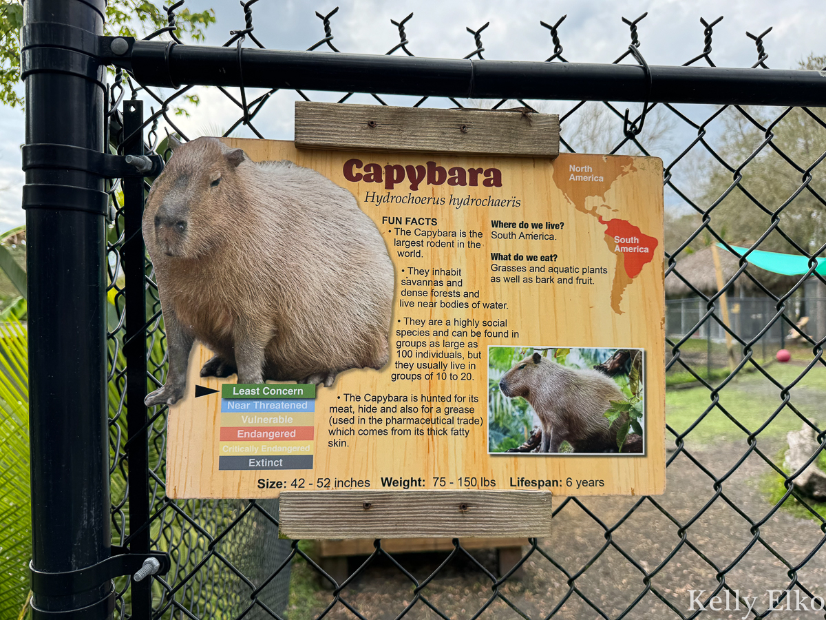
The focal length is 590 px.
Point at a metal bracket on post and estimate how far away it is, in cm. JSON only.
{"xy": [90, 160], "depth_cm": 48.4}
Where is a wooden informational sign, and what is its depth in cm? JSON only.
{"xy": [450, 325], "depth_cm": 55.8}
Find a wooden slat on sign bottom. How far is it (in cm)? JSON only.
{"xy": [412, 515], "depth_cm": 54.4}
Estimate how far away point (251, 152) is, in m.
0.55
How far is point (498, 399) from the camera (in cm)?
55.6
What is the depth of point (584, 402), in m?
0.56
